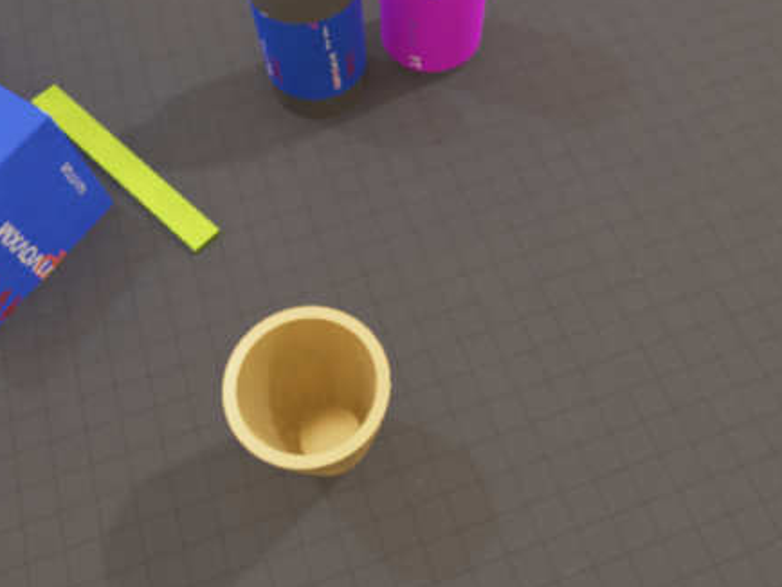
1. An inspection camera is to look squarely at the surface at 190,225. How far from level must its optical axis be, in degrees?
89
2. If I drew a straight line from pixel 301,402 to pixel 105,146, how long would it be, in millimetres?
171
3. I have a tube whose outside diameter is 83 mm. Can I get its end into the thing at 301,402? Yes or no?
no
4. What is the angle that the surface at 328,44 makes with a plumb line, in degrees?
0
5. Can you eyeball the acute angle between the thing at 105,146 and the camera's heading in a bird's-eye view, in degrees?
44
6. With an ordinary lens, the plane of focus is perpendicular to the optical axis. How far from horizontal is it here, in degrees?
24
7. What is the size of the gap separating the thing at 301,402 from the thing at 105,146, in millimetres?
89
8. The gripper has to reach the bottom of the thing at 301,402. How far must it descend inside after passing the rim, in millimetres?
72
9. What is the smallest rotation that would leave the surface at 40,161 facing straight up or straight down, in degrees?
90
